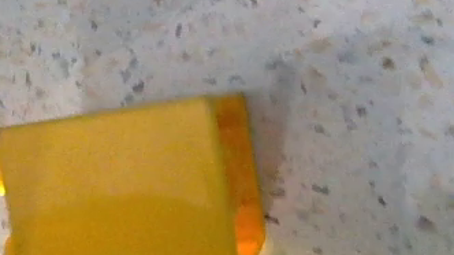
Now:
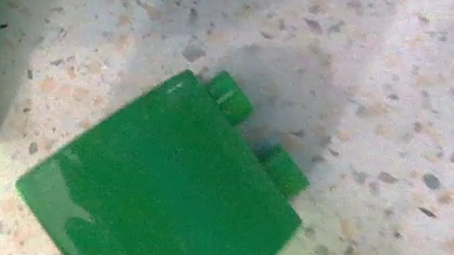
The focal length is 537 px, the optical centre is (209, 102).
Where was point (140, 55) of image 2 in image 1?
out of view
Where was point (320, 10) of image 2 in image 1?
out of view
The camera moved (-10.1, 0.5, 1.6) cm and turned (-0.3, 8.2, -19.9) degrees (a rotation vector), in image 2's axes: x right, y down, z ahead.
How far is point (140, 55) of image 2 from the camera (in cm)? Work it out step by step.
Match in image 1: out of view, so can't triangulate
Estimated depth ≈ 10.4 cm
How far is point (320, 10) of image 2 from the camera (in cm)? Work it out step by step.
Match in image 1: out of view, so can't triangulate
Estimated depth ≈ 10.2 cm
